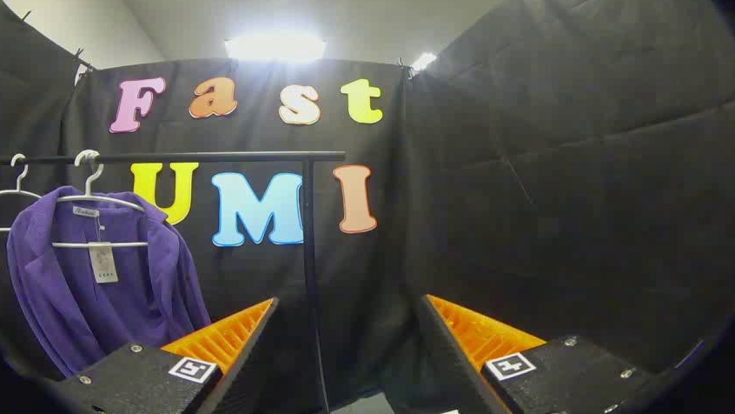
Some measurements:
| camera-to-pixel <300, 265> distance (millimeters) | 1064 |
| pixel <358, 373> vs pixel <234, 39> nearer camera | pixel <358, 373> |
| farther one between pixel <423, 16> and pixel <129, 76> | pixel <423, 16> |
